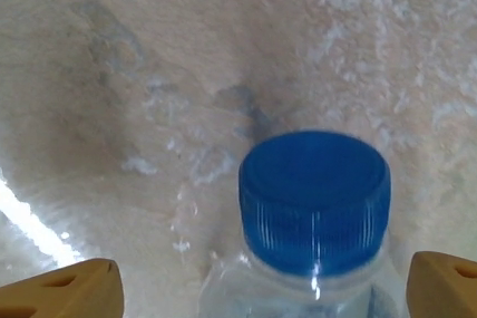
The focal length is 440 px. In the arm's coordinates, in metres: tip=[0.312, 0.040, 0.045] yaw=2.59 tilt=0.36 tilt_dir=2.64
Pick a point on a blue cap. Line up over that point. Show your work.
Blue cap: at (314, 188)
Where the gripper would land: (222, 196)
Gap right in the image ~ 0.010 m
Gap up in the image ~ 0.022 m
Image right, in the arm's axes = (cos(yaw), sin(yaw)) = (cos(2.59), sin(2.59)) = (-0.852, 0.524)
Image up, in the arm's axes = (-sin(yaw), cos(yaw)) = (-0.524, -0.852)
Move = gap right * image right + gap up * image up = 0.010 * (-0.852, 0.524) + 0.022 * (-0.524, -0.852) = (-0.020, -0.014) m
New position = tip + move = (0.312, 0.040) + (-0.020, -0.014) = (0.292, 0.026) m
Distance to move = sqrt((-0.020)**2 + (-0.014)**2) = 0.024 m
Lined up before moving (within 0.02 m)? 0.024 >= 0.02, so no
